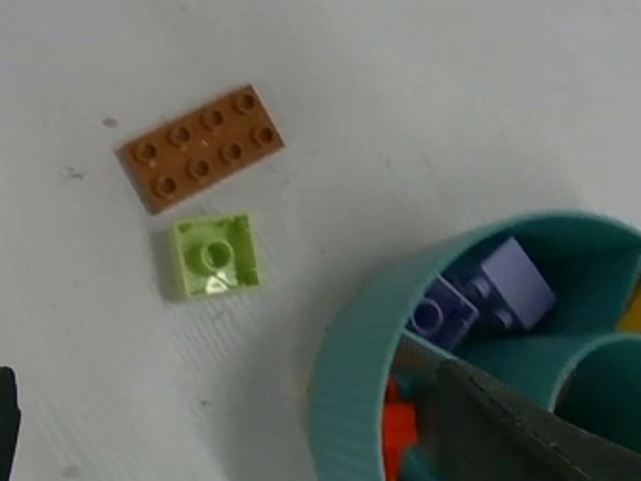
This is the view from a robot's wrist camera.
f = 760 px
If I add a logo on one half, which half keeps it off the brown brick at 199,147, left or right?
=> right
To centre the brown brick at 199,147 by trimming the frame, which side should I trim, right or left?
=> right
